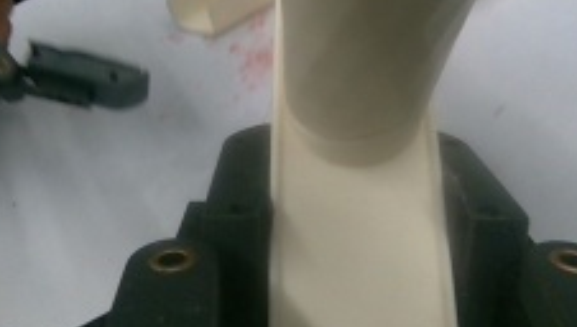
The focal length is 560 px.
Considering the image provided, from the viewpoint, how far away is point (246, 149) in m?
0.102

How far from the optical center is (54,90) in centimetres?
19.8

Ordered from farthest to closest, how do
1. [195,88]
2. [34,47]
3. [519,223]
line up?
1. [195,88]
2. [34,47]
3. [519,223]

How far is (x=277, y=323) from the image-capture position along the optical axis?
0.258ft

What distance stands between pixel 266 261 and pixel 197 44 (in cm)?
23.4

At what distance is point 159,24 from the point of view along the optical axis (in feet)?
1.044

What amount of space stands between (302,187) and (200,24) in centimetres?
23.4

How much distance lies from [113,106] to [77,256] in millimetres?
72

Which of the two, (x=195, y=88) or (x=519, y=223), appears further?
(x=195, y=88)

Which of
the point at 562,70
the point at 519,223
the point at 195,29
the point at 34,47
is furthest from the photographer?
the point at 195,29

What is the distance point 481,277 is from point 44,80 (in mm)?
167

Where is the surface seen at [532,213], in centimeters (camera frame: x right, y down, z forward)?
(8.5, 1.7, 19.2)

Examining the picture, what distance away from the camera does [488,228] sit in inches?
3.08

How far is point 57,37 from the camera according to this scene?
0.338 metres

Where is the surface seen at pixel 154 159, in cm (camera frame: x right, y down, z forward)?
(-6.1, -0.2, 25.5)

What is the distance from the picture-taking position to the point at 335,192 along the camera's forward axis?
9.0 centimetres

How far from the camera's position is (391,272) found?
8.2 centimetres

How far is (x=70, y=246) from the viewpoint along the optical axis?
23.8 cm

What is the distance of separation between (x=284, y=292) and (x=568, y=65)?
7.66 inches

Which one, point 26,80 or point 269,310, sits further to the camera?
point 26,80

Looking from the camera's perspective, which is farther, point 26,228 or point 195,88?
point 195,88

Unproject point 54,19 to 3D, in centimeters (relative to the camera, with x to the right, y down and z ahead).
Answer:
(-14.8, -9.2, 35.1)
